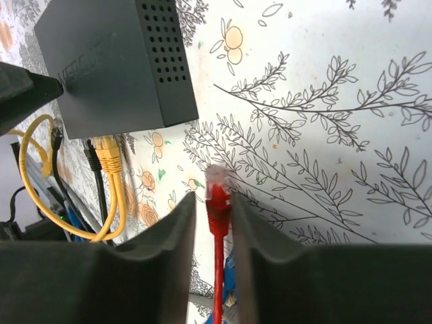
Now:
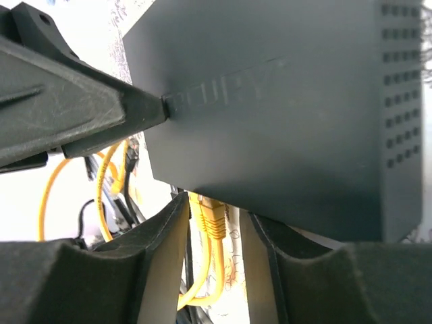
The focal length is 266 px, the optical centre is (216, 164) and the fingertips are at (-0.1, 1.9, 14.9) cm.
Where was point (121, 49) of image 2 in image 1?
[37, 40]
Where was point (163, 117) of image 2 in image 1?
[60, 91]
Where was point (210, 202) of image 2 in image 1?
[107, 144]
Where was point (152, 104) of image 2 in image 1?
[51, 82]
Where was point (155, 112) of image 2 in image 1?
[54, 87]
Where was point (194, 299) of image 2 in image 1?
[107, 234]
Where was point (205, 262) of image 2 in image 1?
[112, 198]
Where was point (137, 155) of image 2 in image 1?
[61, 133]
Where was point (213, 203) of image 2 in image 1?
[109, 144]
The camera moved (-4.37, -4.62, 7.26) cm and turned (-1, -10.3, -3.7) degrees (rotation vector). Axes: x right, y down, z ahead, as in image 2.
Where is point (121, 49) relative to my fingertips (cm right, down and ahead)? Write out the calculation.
In image 1: (37, 40)
Lens distortion: small, but there's too little parallax to triangulate reliably
Estimated depth ≈ 25.1 cm
Right of the camera ≈ -9.0 cm
Down from the camera ≈ -11.0 cm
From the fingertips = (right, down, depth) - fingertips = (-9.0, -11.0, 25.1) - (-0.1, 1.9, 14.9) = (-8.9, -12.9, 10.2) cm
Would closing now pinch that exact spot? no
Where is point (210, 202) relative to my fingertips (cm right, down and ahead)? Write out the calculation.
In image 1: (107, 144)
Lens distortion: small
Without the rotation = (107, 144) rotated by (1, 10.3, 3.7) degrees = (161, 135)
Shift in y = 135 - 202 = -67 px
Pixels from centre = 135 - 164 = -29 px
Depth = (focal length * move down - pixels from centre * move ahead) / shift = (266 * (-4.62) - (-29) * 7.26) / (-67) = (-1228.92 - (-210.54)) / (-67) = -1018.38 / (-67) = 15.2 cm
Right of the camera = (x - centre x) * depth / focal length = (210 - 216) * 15.2 / 266 = -0.3 cm
Down from the camera = (y - centre y) * depth / focal length = (202 - 164) * 15.2 / 266 = 2.2 cm
From the fingertips = (right, down, depth) - fingertips = (-0.3, 2.2, 15.2) - (-0.1, 1.9, 14.9) = (-0.2, 0.3, 0.3) cm
Would closing now pinch that exact spot? yes
